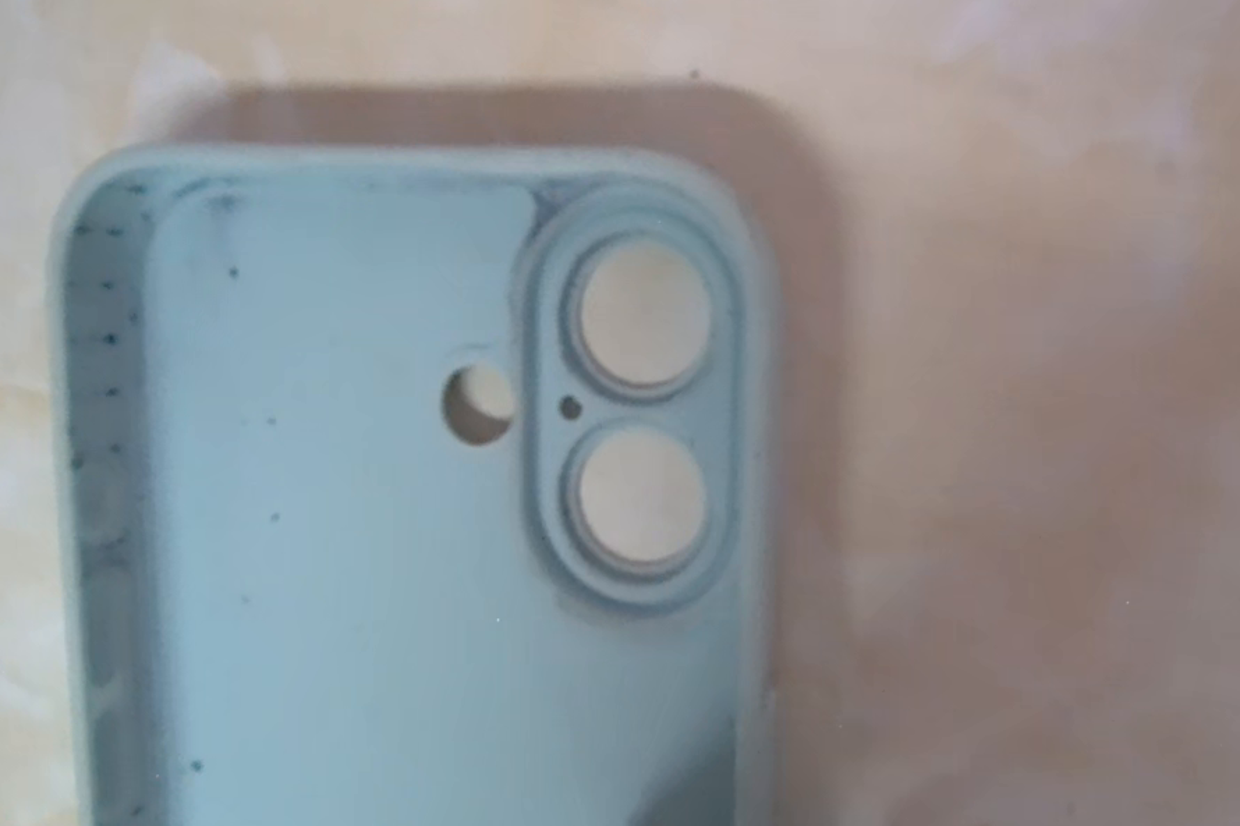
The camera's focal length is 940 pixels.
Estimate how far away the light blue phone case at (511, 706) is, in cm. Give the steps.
Physical size ≈ 7.6 cm
Opposite edges: (81, 706), (761, 706)
Apparent size = 761 − 81 = 680 px
Depth = focal length × physical size / apparent size = 940 × 7.6 / 680 = 10.5 cm
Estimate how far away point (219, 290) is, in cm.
9.9
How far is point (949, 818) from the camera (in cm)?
9.7
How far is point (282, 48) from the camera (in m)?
0.098
